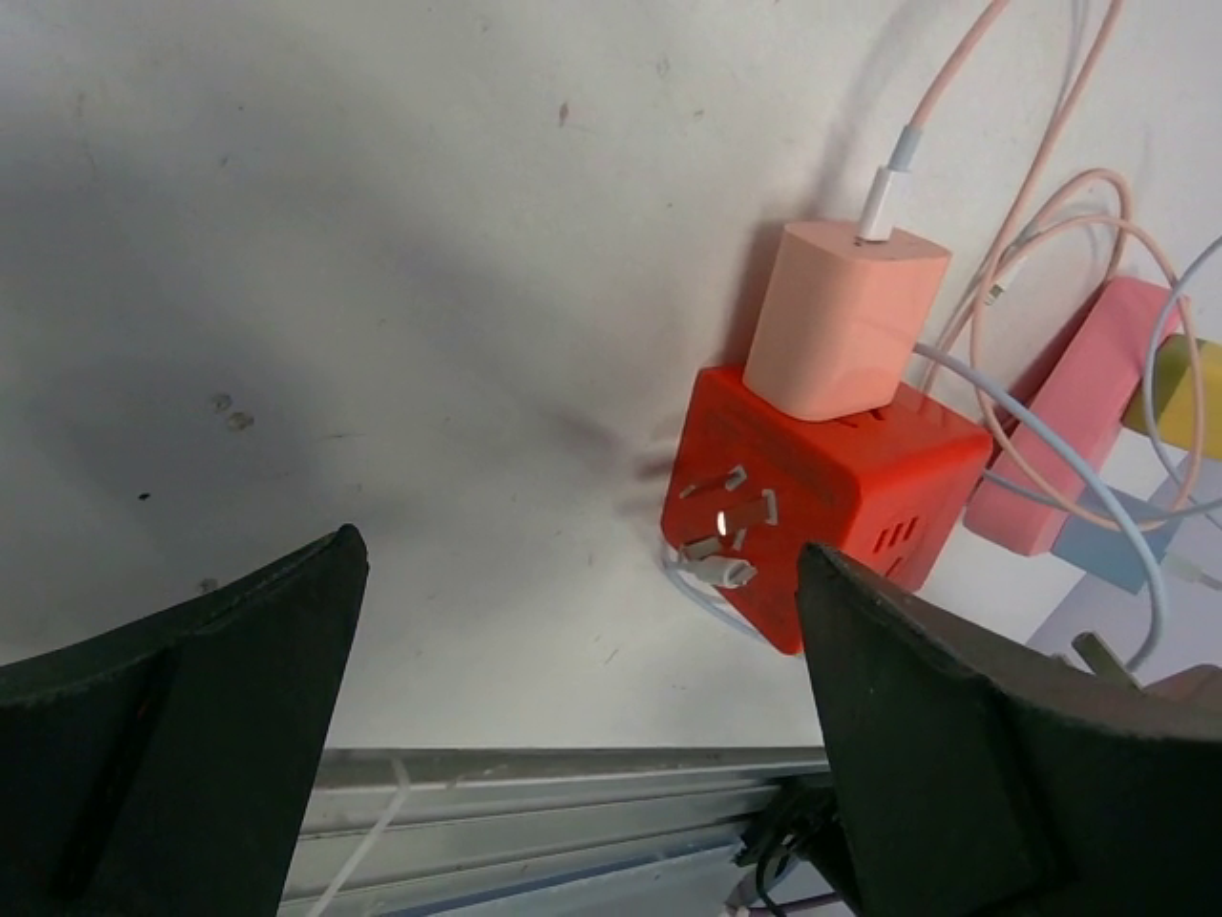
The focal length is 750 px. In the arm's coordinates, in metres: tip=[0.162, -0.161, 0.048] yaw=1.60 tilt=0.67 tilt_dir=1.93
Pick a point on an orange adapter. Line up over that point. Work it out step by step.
Orange adapter: pixel (875, 482)
Going straight down, the gripper lands at: (478, 449)
Gap right in the picture ≈ 0.070 m
Gap up in the picture ≈ -0.003 m
Picture right, in the arm's axes = (cos(yaw), sin(yaw)) = (cos(1.60), sin(1.60)) = (-0.029, 1.000)
Picture up, in the arm's axes = (-sin(yaw), cos(yaw)) = (-1.000, -0.029)
Move = gap right × picture right + gap up × picture up = 0.070 × (-0.029, 1.000) + (-0.003) × (-1.000, -0.029) = (0.001, 0.070) m
Goal = tip + move = (0.162, -0.161) + (0.001, 0.070) = (0.163, -0.091) m
Length of the move = √(0.001² + 0.070²) = 0.070 m
Lined up to begin with (within 0.02 m)? 0.070 ≥ 0.02, so no
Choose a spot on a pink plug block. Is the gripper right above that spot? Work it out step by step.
Pink plug block: pixel (1093, 383)
Going straight down, the gripper lands at: (478, 449)
Gap right in the picture ≈ 0.267 m
Gap up in the picture ≈ -0.063 m, ignoring height (the point only appears above the landing spot because of the viewpoint)
Picture right, in the arm's axes = (cos(yaw), sin(yaw)) = (cos(1.60), sin(1.60)) = (-0.029, 1.000)
Picture up, in the arm's axes = (-sin(yaw), cos(yaw)) = (-1.000, -0.029)
Move = gap right × picture right + gap up × picture up = 0.267 × (-0.029, 1.000) + (-0.063) × (-1.000, -0.029) = (0.055, 0.269) m
Goal = tip + move = (0.162, -0.161) + (0.055, 0.269) = (0.217, 0.108) m
Length of the move = √(0.055² + 0.269²) = 0.275 m
Lined up (within 0.02 m)? 0.275 ≥ 0.02, so no
